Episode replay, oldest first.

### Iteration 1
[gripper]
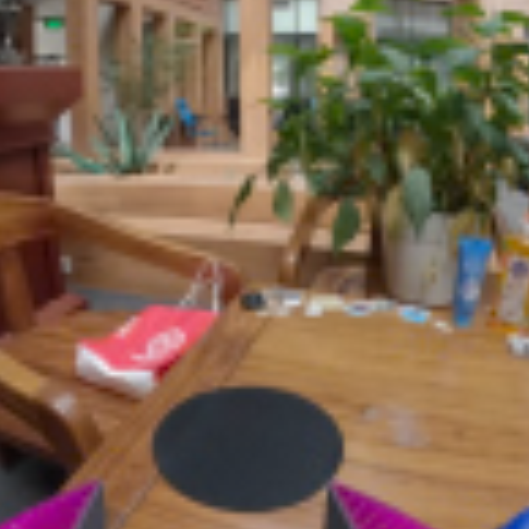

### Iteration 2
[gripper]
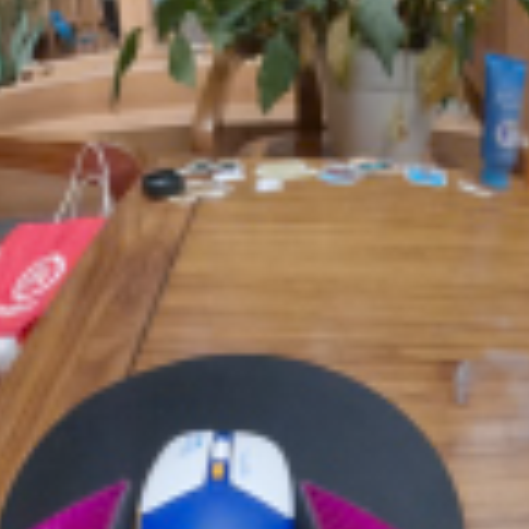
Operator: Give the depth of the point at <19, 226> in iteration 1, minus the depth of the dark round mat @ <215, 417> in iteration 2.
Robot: 85.2cm
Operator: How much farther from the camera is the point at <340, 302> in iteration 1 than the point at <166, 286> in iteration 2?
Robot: 54.7cm
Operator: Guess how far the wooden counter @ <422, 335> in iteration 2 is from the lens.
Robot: 29.8cm
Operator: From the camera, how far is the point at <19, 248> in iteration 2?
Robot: 65.5cm
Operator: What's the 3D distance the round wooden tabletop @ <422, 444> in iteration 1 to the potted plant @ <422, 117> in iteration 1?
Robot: 91.1cm
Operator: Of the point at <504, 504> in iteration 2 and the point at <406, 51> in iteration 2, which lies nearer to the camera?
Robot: The point at <504, 504> in iteration 2
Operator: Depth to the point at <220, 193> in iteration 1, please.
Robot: 250.2cm
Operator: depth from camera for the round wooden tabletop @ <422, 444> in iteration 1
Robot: 51.2cm
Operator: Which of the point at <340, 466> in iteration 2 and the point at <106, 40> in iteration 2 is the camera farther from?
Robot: The point at <106, 40> in iteration 2
